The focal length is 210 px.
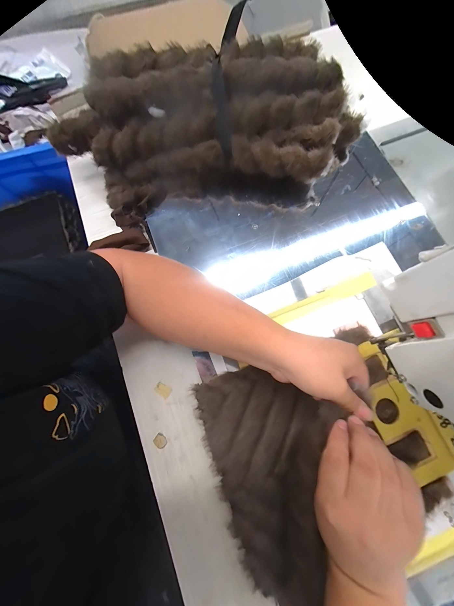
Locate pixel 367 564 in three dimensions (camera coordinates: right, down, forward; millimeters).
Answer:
(122, 227, 182)

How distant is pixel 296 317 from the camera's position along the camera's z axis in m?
0.327

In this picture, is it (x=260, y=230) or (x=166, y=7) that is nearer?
(x=260, y=230)

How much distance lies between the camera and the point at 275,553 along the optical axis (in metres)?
0.243

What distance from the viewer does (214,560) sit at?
27.4 centimetres

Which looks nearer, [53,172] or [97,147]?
[97,147]

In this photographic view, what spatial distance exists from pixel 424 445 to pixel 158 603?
481 mm

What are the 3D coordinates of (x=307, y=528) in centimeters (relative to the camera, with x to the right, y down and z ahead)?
(8.5, 23.6, 21.9)

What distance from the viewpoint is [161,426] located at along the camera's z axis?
1.033 ft

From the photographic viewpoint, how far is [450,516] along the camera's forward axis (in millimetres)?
267

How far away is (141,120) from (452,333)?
46.2cm

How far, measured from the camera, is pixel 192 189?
0.374 meters

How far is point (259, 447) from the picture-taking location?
0.905ft

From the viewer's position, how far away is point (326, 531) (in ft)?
0.651

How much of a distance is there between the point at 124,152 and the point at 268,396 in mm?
429

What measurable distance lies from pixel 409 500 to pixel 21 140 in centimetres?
96.5

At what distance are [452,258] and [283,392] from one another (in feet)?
0.734

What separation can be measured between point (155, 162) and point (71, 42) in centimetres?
51.0

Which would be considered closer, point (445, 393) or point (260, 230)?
point (445, 393)

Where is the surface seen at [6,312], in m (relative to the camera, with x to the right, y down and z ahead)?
(-0.202, 0.009, 0.191)

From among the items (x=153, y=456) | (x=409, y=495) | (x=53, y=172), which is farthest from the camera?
(x=53, y=172)

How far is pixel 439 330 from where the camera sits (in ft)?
0.568

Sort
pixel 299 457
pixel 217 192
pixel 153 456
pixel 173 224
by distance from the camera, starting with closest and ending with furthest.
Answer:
pixel 299 457 < pixel 153 456 < pixel 173 224 < pixel 217 192
